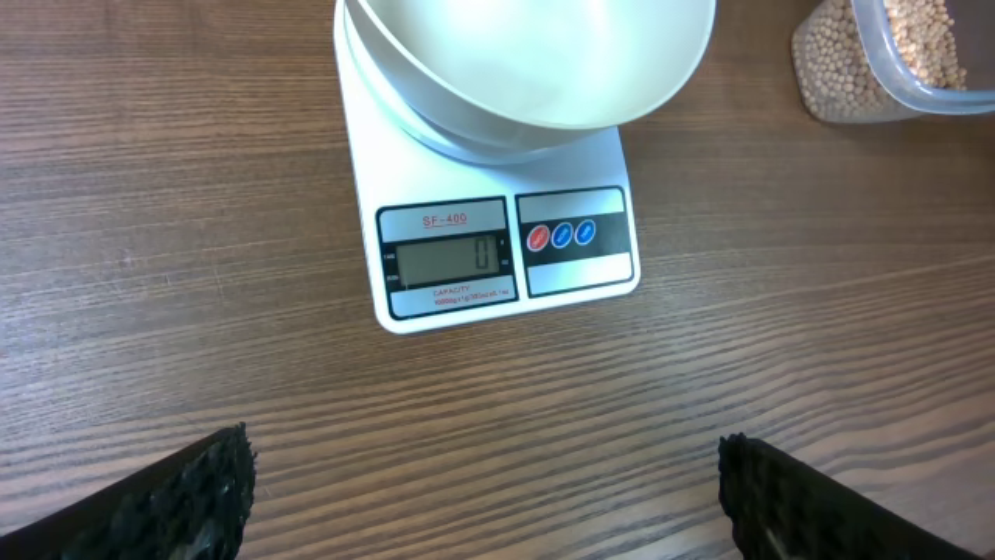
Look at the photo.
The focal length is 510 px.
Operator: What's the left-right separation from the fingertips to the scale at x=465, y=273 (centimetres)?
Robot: Approximately 1.6 cm left.
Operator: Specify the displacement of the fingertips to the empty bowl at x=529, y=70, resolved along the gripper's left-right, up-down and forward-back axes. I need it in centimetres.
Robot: Looks like 1.6 cm right, 5.5 cm up and 21.2 cm forward.
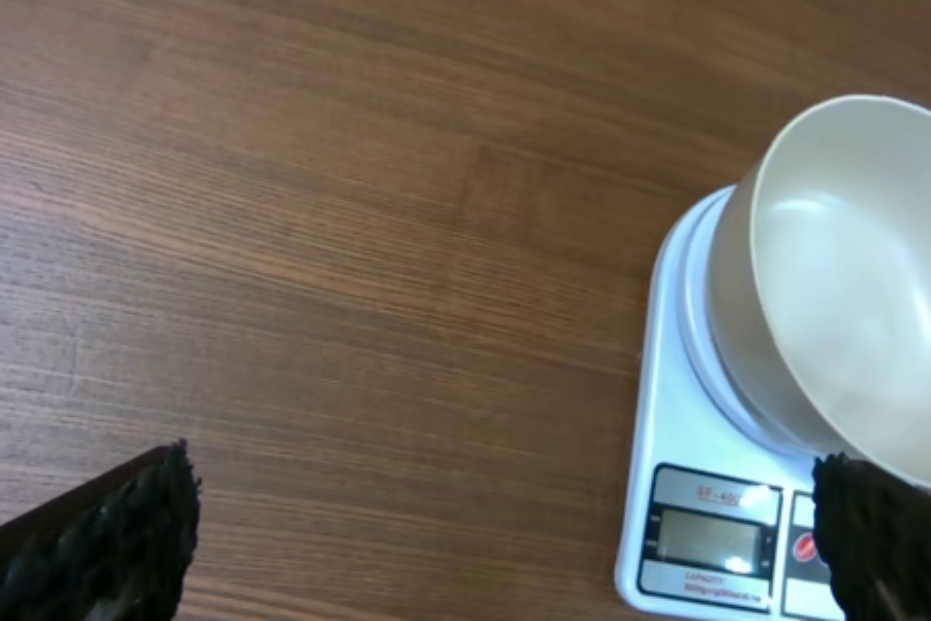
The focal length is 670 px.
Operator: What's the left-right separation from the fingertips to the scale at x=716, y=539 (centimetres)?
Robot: Approximately 8.7 cm right.
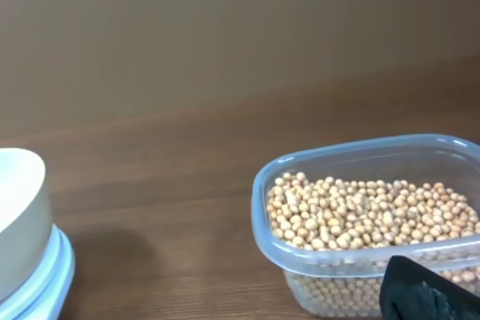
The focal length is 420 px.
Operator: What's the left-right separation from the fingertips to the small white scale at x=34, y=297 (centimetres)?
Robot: Approximately 11.0 cm left.
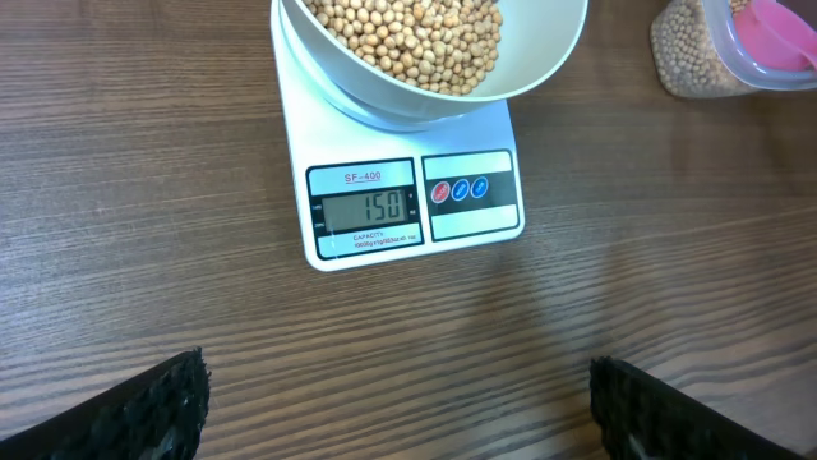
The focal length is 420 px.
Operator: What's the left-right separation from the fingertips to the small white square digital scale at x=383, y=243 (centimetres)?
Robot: Approximately 1.6 cm left.
